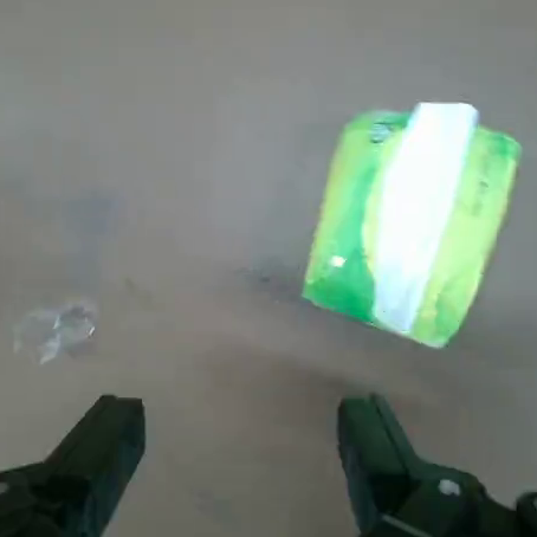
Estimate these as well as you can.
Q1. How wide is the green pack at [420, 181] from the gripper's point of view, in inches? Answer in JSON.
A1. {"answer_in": 4.2}

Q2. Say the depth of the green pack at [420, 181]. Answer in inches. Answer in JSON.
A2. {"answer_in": 10.2}

